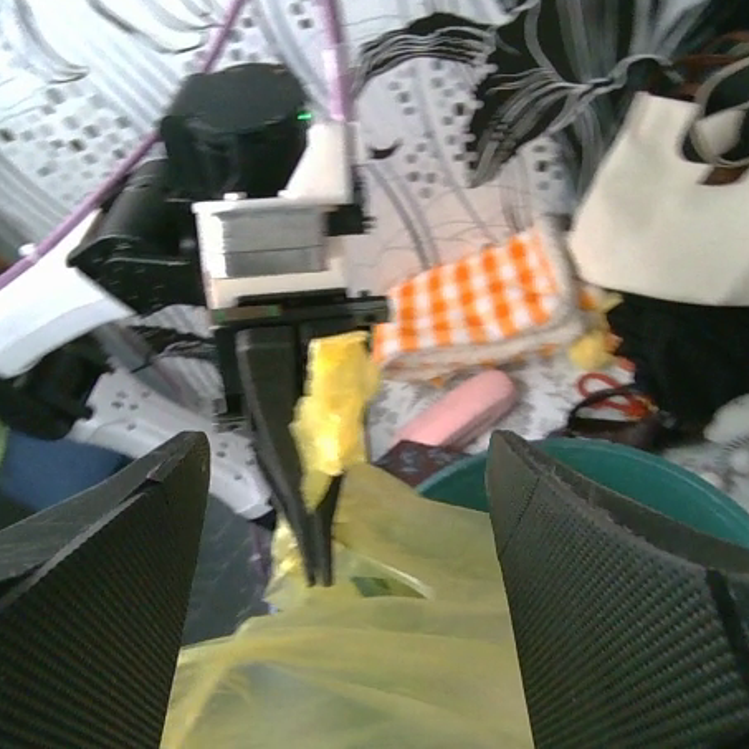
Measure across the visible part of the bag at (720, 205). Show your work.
Physical size ~ 20.9 cm
Opposite edges: (720, 70), (720, 305)
Size in pixels = 305 - 70 = 235 px
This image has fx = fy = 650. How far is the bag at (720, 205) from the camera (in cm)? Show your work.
Depth = focal length * physical size / size in pixels = 650 * 20.9 / 235 = 57.8 cm
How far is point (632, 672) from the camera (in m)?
0.072
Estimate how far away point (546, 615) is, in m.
0.103
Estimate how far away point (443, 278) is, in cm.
82.8
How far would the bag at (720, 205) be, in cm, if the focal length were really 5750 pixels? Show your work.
Depth = focal length * physical size / size in pixels = 5750 * 20.9 / 235 = 511.4 cm
